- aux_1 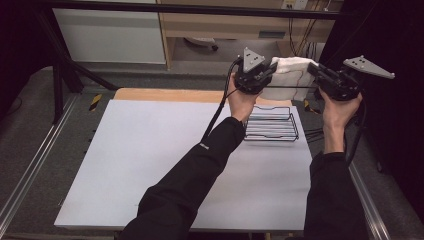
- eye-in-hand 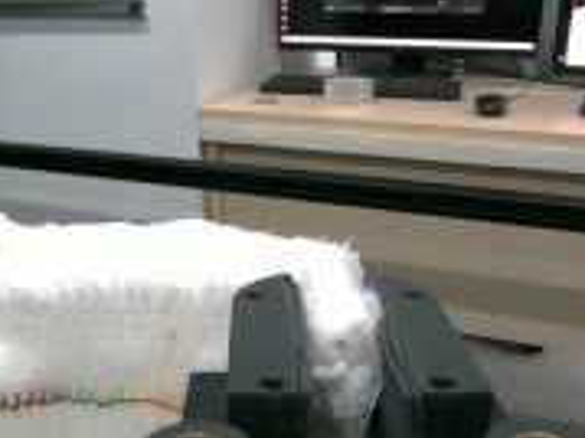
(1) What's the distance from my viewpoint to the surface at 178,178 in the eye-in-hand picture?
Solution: 116 centimetres
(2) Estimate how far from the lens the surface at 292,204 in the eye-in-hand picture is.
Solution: 148 centimetres
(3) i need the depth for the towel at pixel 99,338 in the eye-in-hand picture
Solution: 13 centimetres
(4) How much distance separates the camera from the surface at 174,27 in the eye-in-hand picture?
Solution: 141 centimetres
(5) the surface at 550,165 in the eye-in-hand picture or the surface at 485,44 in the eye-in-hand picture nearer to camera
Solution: The surface at 550,165 in the eye-in-hand picture
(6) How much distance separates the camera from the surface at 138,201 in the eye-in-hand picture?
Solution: 158 centimetres
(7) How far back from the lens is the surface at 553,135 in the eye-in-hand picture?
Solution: 125 centimetres
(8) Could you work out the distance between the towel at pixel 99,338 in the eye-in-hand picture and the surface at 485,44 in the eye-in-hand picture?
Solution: 161 centimetres
